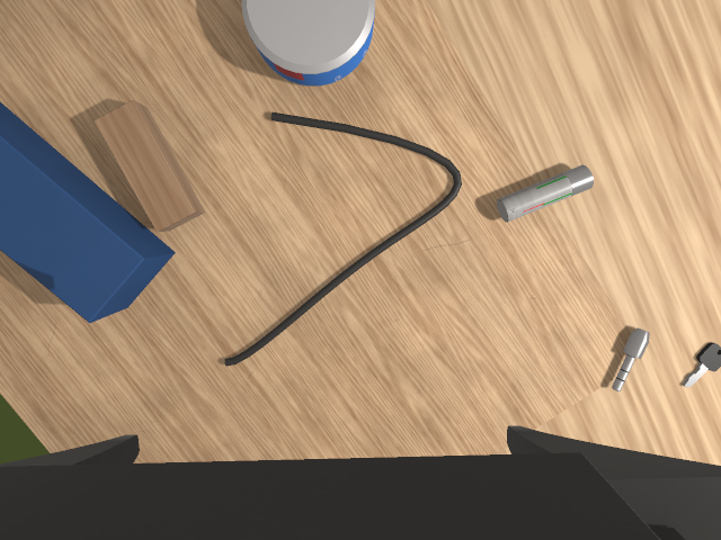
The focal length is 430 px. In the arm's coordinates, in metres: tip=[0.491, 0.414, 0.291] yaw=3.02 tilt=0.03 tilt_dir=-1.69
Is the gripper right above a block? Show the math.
Block: at (149, 165)
Going straight down, the gripper lands at: (343, 297)
Offset right in the image ≈ -0.130 m
Offset up in the image ≈ 0.098 m
Image right, in the arm's axes = (cos(yaw), sin(yaw)) = (cos(3.02), sin(3.02)) = (-0.993, 0.121)
Image up, in the arm's axes = (-sin(yaw), cos(yaw)) = (-0.121, -0.993)
Move = offset right × image right + offset up × image up = -0.130 × (-0.993, 0.121) + 0.098 × (-0.121, -0.993) = (0.117, -0.113) m
Target = tip + move = (0.491, 0.414) + (0.117, -0.113) = (0.608, 0.301) m
Length of the move = √(0.117² + (-0.113)²) = 0.163 m
Lined up (within 0.02 m)? 0.163 ≥ 0.02, so no
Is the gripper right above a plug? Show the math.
Plug: at (632, 352)
Going straight down, the gripper lands at: (343, 297)
Offset right in the image ≈ 0.219 m
Offset up in the image ≈ -0.044 m
Image right, in the arm's axes = (cos(yaw), sin(yaw)) = (cos(3.02), sin(3.02)) = (-0.993, 0.121)
Image up, in the arm's axes = (-sin(yaw), cos(yaw)) = (-0.121, -0.993)
Move = offset right × image right + offset up × image up = 0.219 × (-0.993, 0.121) + (-0.044) × (-0.121, -0.993) = (-0.212, 0.070) m
Target = tip + move = (0.491, 0.414) + (-0.212, 0.070) = (0.279, 0.484) m
Length of the move = √((-0.212)² + 0.070²) = 0.223 m
Lined up (within 0.02 m)? 0.223 ≥ 0.02, so no
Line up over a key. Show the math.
Key: at (705, 362)
Going straight down, the gripper lands at: (343, 297)
Offset right in the image ≈ 0.284 m
Offset up in the image ≈ -0.056 m
Image right, in the arm's axes = (cos(yaw), sin(yaw)) = (cos(3.02), sin(3.02)) = (-0.993, 0.121)
Image up, in the arm's axes = (-sin(yaw), cos(yaw)) = (-0.121, -0.993)
Move = offset right × image right + offset up × image up = 0.284 × (-0.993, 0.121) + (-0.056) × (-0.121, -0.993) = (-0.275, 0.090) m
Target = tip + move = (0.491, 0.414) + (-0.275, 0.090) = (0.216, 0.504) m
Length of the move = √((-0.275)² + 0.090²) = 0.289 m
Lined up before the move (within 0.02 m)? 0.289 ≥ 0.02, so no
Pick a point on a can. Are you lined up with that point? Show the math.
Can: at (311, 36)
Going straight down, the gripper lands at: (343, 297)
Offset right in the image ≈ -0.015 m
Offset up in the image ≈ 0.175 m
Image right, in the arm's axes = (cos(yaw), sin(yaw)) = (cos(3.02), sin(3.02)) = (-0.993, 0.121)
Image up, in the arm's axes = (-sin(yaw), cos(yaw)) = (-0.121, -0.993)
Move = offset right × image right + offset up × image up = -0.015 × (-0.993, 0.121) + 0.175 × (-0.121, -0.993) = (-0.006, -0.176) m
Target = tip + move = (0.491, 0.414) + (-0.006, -0.176) = (0.485, 0.238) m
Length of the move = √((-0.006)² + (-0.176)²) = 0.176 m
Lined up (within 0.02 m)? 0.176 ≥ 0.02, so no
